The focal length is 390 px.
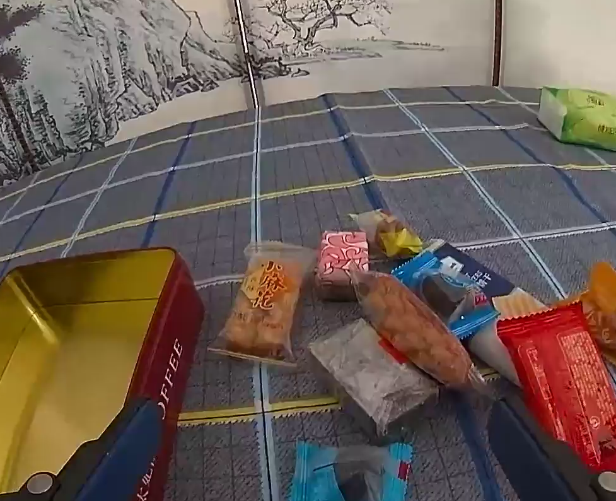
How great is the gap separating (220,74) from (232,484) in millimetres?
686

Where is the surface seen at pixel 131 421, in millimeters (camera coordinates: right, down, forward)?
(-44, 41, 82)

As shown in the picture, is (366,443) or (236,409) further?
(236,409)

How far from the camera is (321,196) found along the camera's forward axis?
352 millimetres

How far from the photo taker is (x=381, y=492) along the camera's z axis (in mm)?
138

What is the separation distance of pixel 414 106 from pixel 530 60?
0.409m

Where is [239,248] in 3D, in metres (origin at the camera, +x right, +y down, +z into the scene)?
(-0.055, -0.002, 0.306)

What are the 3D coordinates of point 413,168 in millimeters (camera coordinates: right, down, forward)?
(104, -83, 373)

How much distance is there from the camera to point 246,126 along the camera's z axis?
1.731 feet

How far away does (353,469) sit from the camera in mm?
144

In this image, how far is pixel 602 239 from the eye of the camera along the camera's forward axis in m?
0.263

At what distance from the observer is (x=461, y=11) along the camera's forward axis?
0.609 meters

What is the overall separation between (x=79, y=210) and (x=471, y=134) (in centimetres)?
48.6

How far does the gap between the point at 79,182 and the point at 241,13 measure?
15.88 inches

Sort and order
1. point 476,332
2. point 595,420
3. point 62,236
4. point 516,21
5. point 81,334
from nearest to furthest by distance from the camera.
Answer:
point 595,420 → point 476,332 → point 81,334 → point 62,236 → point 516,21

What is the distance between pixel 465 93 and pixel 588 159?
253 mm

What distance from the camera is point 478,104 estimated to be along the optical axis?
517mm

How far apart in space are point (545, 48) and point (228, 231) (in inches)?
30.94

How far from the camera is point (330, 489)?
14.2 centimetres

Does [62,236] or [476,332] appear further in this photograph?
[62,236]

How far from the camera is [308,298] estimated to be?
0.254 meters

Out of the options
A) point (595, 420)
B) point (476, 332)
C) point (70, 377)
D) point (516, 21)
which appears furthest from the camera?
point (516, 21)

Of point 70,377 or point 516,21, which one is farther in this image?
point 516,21
